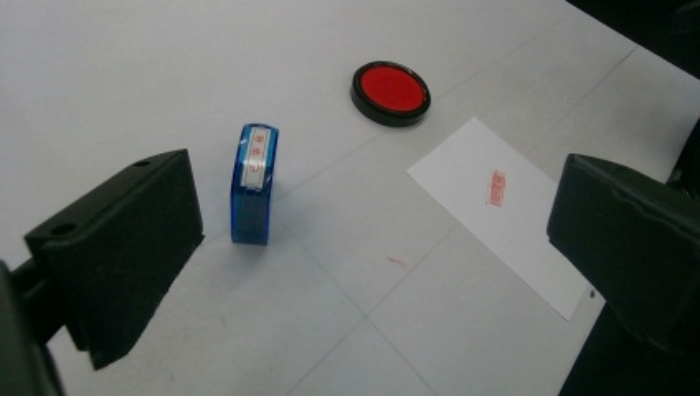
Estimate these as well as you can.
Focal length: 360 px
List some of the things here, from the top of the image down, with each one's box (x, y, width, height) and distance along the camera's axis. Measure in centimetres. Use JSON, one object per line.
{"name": "red ink pad", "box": [352, 61, 79, 66], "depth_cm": 29.7}
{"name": "white paper", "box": [408, 119, 180, 201], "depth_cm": 27.9}

